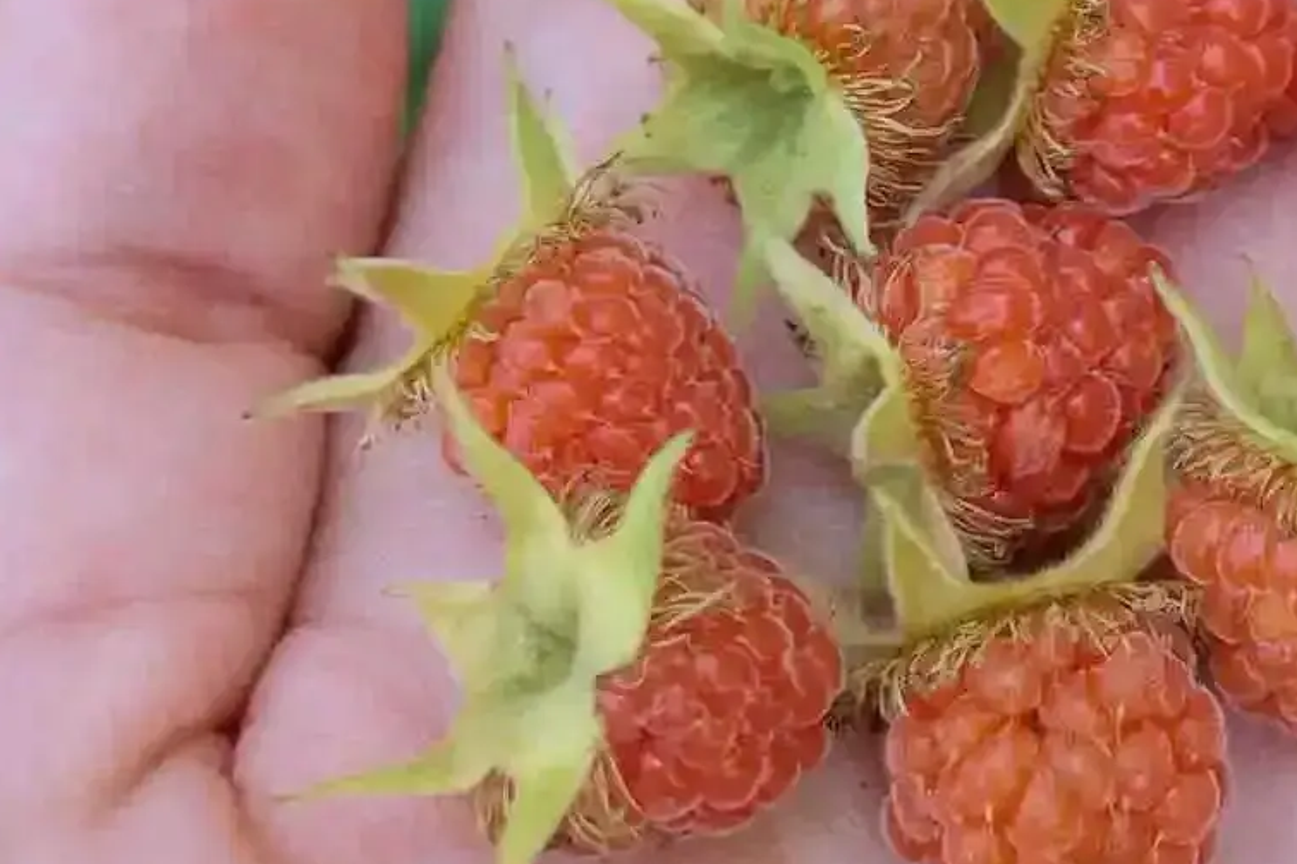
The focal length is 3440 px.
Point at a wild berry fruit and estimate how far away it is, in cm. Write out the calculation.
Position in the image: (569, 339)
Edges: (342, 261), (761, 440)
Size in pixels = sqrt((761 - 342)**2 + (440 - 261)**2) = 456 px
Physical size ~ 2.0 cm
Distance from the camera = focal length * physical size / size in pixels = 3440 * 2.0 / 456 = 15.1 cm
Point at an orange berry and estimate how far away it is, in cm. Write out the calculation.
Position in the image: (712, 701)
Edges: (645, 839), (775, 564)
Size in pixels = sqrt((775 - 645)**2 + (839 - 564)**2) = 304 px
Physical size ~ 1.3 cm
Distance from the camera = focal length * physical size / size in pixels = 3440 * 1.3 / 304 = 14.7 cm
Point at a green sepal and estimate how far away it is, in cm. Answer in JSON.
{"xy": [531, 641], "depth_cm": 14.3}
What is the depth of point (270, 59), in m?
0.161
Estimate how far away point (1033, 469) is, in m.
0.153
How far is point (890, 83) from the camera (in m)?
0.158
